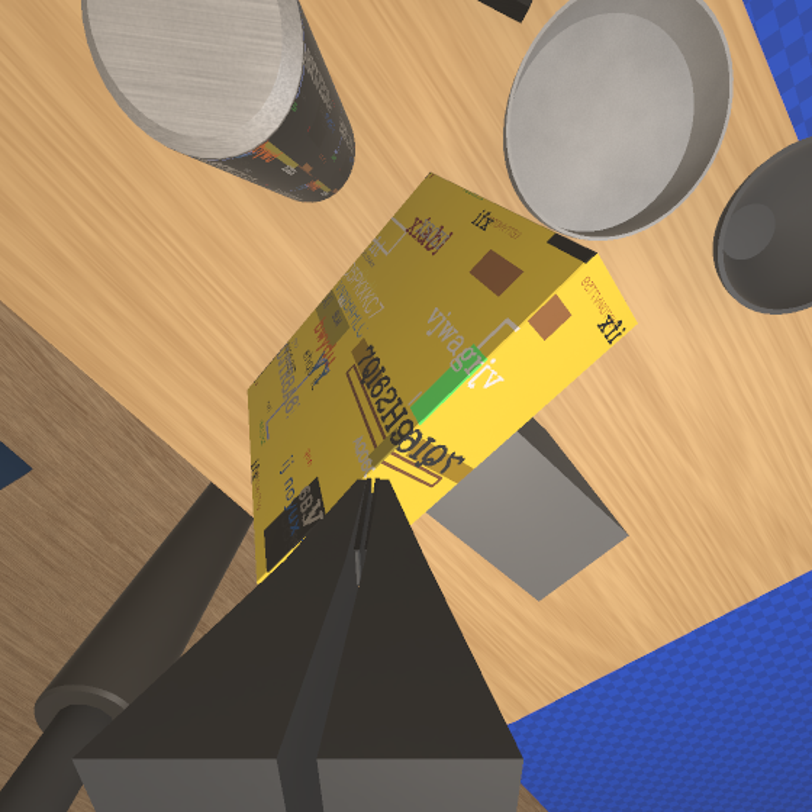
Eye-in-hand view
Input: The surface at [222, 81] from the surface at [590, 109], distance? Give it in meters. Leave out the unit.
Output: 0.192
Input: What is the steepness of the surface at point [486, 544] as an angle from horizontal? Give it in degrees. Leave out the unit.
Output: 0
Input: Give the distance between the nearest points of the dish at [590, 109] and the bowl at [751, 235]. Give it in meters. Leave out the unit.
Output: 0.016
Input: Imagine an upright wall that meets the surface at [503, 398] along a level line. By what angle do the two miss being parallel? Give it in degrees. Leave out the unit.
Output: 66
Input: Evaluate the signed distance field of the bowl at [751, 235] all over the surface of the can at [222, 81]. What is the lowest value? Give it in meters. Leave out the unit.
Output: 0.186
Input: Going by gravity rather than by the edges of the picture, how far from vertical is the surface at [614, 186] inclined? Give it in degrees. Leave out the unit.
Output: 90
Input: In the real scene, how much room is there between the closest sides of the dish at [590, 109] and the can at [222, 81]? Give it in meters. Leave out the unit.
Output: 0.074
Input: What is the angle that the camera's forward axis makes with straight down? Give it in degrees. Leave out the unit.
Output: 21
